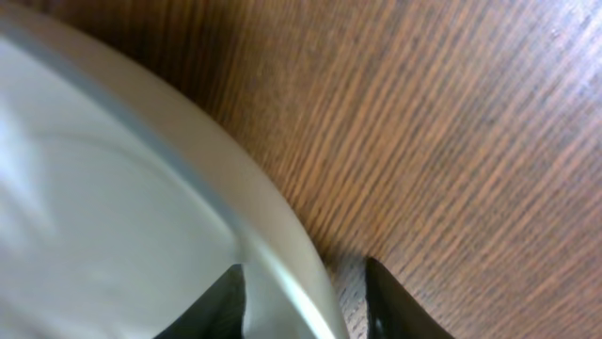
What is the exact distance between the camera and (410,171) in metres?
0.08

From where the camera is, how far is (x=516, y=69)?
66 mm

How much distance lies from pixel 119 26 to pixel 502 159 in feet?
0.34

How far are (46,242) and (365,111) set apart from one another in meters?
0.12

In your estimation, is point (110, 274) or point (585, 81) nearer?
point (585, 81)

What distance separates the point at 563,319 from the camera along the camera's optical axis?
0.09 meters

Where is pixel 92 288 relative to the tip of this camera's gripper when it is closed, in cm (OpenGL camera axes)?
(-7.6, -1.0, -1.7)

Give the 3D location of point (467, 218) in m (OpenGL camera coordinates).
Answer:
(0.046, -0.014, -0.082)

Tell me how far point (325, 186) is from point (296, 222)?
0.042 ft

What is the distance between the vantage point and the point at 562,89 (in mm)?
66

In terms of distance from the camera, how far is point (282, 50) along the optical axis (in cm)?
7.4

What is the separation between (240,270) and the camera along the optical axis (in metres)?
0.09

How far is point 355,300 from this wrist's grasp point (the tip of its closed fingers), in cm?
2.1

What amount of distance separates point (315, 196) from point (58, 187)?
8.0 centimetres

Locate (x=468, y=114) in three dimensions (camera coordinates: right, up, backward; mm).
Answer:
(40, 13, -72)

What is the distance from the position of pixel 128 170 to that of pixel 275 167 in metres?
0.04

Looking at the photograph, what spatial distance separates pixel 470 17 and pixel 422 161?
3.4 centimetres

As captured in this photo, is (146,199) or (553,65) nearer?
(553,65)

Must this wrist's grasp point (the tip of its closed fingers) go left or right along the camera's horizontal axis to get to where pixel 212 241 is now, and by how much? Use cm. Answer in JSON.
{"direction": "left", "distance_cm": 2.5}

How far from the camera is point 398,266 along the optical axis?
0.09 m

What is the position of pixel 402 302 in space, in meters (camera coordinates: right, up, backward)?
(0.023, -0.030, -0.068)

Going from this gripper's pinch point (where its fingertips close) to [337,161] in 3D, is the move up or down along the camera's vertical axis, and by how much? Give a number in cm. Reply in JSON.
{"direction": "up", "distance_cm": 3.7}

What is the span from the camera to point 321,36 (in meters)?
0.07

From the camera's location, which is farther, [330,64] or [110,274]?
[110,274]

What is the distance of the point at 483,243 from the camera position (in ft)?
0.27
